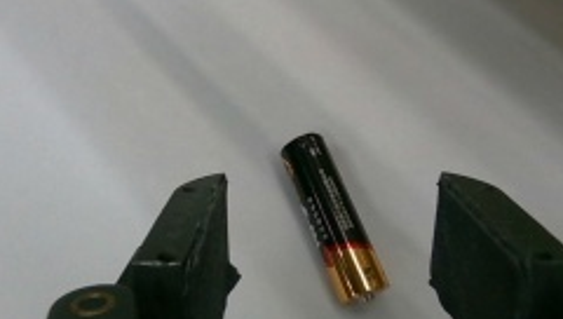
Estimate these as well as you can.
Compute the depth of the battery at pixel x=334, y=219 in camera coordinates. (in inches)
5.6 inches
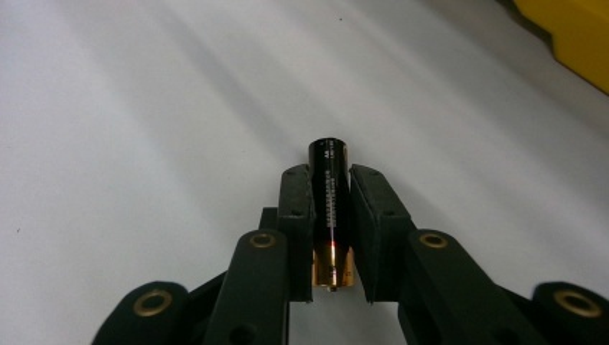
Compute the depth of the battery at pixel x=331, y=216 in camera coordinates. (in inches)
3.5 inches
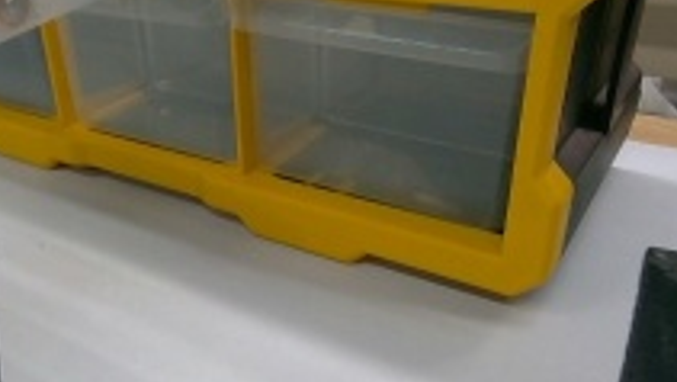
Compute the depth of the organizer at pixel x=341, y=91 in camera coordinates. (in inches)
11.0 inches
